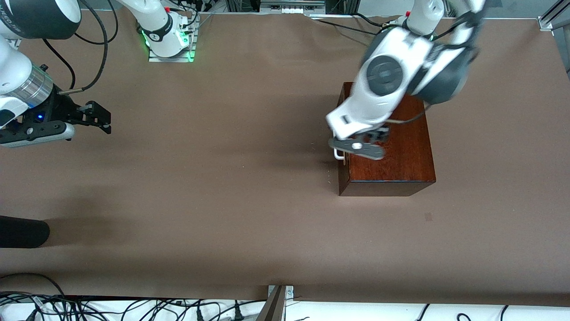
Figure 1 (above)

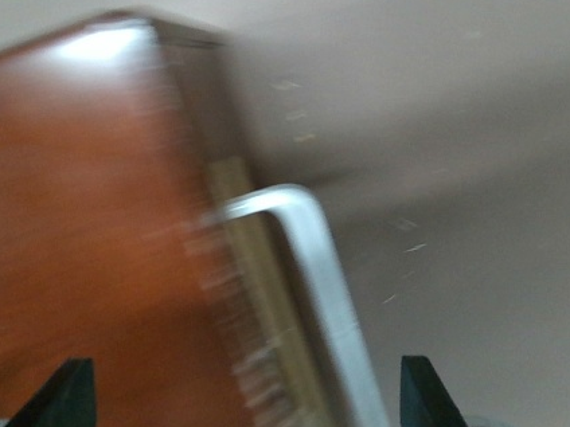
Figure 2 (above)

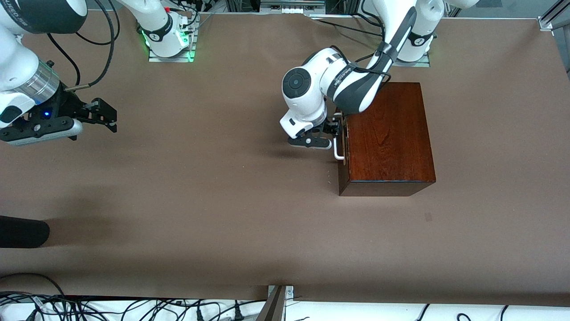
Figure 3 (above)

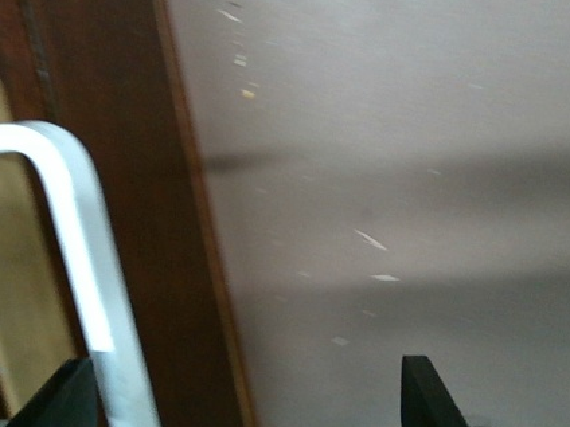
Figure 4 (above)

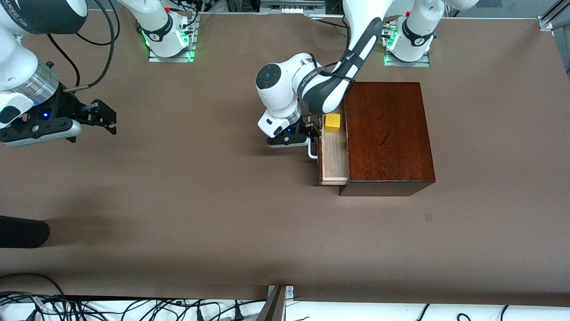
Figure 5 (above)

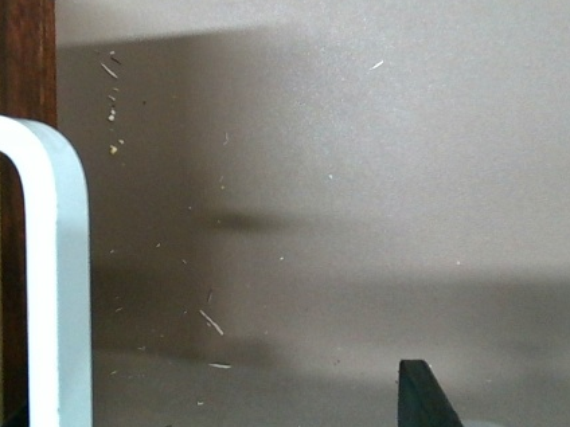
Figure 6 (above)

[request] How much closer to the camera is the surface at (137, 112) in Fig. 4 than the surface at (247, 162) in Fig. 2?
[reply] 10.4 cm
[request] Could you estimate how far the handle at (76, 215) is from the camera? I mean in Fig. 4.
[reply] 14.4 cm
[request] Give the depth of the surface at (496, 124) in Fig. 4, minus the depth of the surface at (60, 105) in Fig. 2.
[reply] 6.9 cm
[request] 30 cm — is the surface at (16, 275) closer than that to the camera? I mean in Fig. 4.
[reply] yep
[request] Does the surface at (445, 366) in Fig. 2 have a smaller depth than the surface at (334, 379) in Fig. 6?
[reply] nope
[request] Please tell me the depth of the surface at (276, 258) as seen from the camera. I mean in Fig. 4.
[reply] 30.4 cm
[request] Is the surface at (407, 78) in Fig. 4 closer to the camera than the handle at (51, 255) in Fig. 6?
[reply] nope
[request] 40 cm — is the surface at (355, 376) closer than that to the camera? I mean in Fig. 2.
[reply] yep
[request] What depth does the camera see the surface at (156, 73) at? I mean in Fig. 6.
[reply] 26.5 cm
